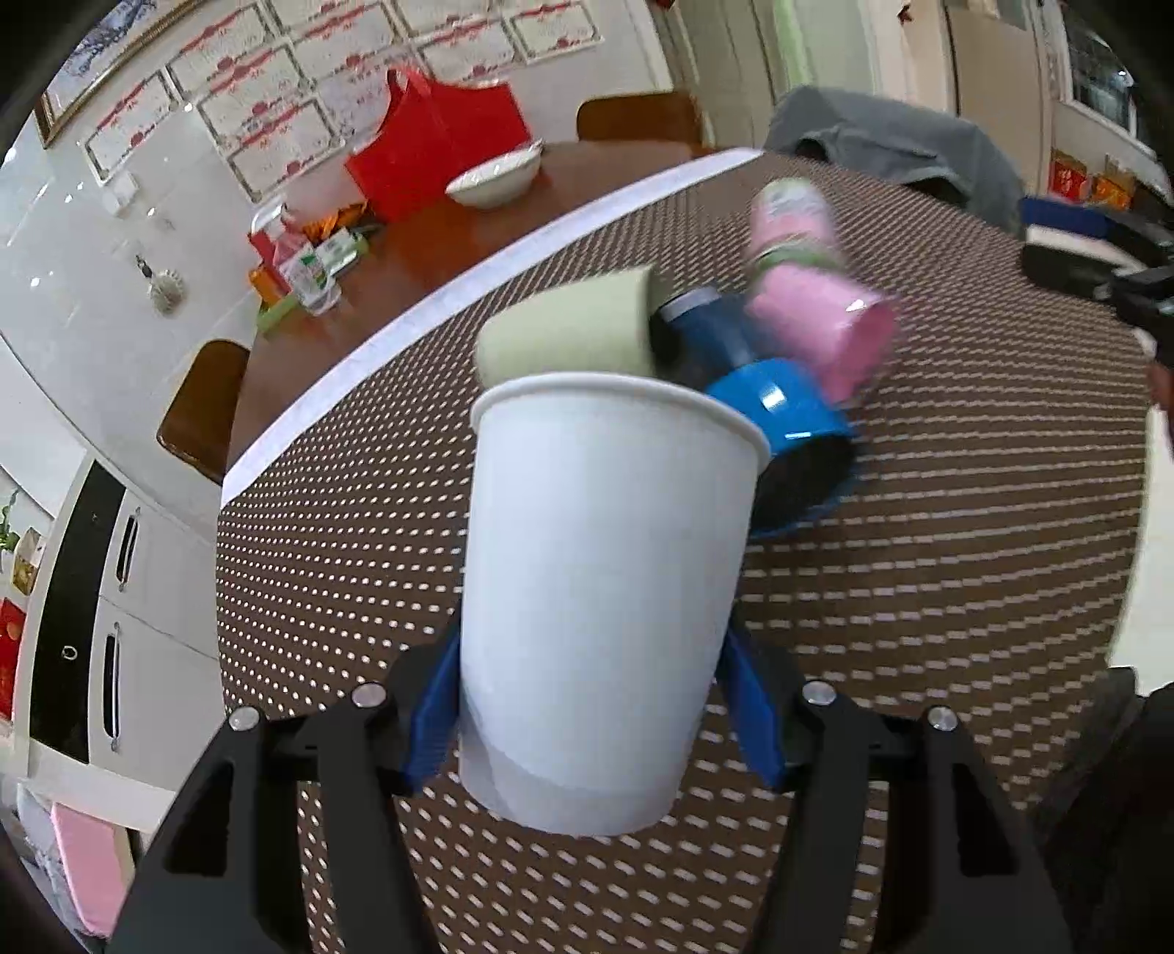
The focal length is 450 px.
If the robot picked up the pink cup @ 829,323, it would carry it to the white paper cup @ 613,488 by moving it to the left in the frame.
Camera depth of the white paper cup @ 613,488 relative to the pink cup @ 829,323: closer.
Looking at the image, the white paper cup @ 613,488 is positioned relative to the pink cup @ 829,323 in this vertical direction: down.
